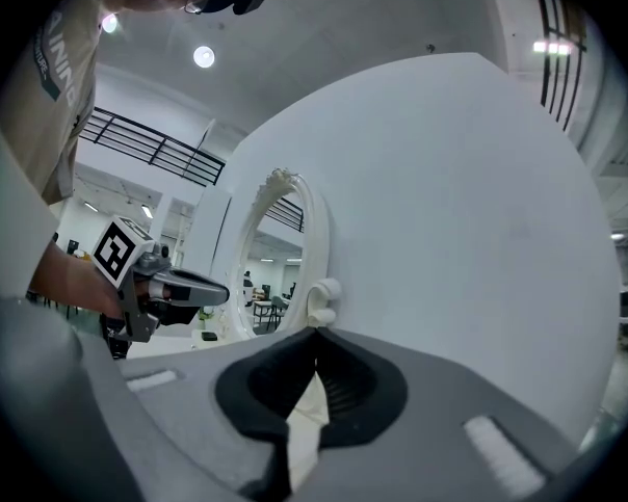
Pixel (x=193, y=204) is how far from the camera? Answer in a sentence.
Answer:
The distance from the camera to pixel (x=193, y=204) comes out to 3156 mm.
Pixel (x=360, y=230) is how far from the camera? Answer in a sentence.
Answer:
The distance from the camera to pixel (x=360, y=230) comes out to 368 mm.
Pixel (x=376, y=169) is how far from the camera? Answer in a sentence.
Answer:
The distance from the camera to pixel (x=376, y=169) comes out to 374 mm.
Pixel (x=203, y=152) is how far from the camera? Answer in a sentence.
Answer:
The distance from the camera to pixel (x=203, y=152) comes out to 3481 mm.
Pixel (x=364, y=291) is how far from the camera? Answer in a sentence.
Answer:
The distance from the camera to pixel (x=364, y=291) comes out to 323 mm.
